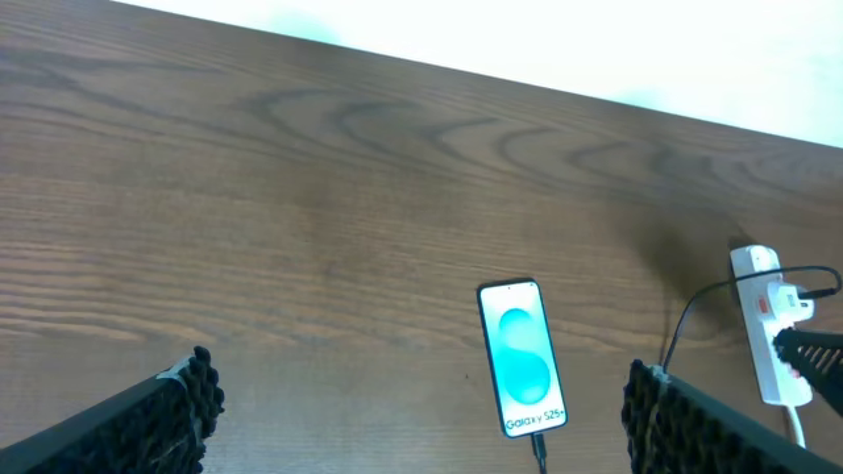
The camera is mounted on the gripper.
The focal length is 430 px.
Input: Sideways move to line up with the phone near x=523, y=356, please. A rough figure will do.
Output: 107 millimeters to the right or so.
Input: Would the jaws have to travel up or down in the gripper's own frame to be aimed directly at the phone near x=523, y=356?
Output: You'd move down.
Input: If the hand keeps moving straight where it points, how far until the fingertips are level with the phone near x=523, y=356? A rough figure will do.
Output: 290 millimeters more.
